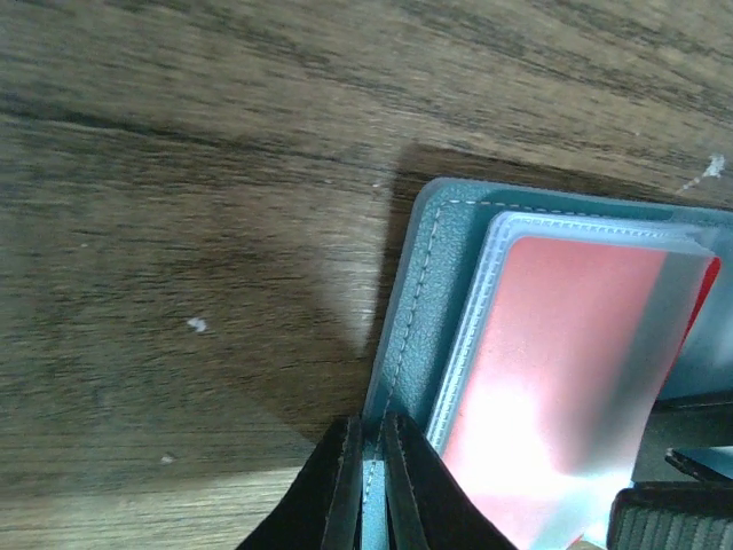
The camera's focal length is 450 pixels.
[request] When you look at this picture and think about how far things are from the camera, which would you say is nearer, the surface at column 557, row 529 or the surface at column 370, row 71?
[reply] surface at column 370, row 71
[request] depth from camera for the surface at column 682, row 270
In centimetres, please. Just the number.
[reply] 8.8
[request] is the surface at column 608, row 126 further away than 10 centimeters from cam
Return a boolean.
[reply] False
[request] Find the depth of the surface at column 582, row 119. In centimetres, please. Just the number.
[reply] 8.2
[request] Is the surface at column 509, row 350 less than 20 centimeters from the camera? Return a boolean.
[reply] True
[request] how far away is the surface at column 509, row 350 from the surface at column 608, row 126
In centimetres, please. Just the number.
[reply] 4.6
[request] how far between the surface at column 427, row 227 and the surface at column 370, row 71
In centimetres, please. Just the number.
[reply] 2.6
